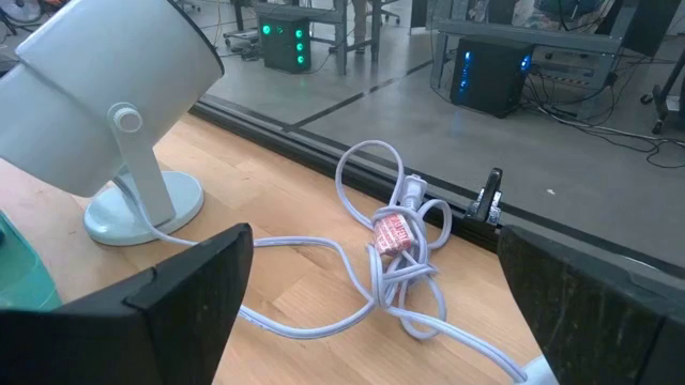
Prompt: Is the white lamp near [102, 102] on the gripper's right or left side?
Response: Left.

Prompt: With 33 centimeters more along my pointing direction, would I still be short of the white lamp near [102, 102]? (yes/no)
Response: No.

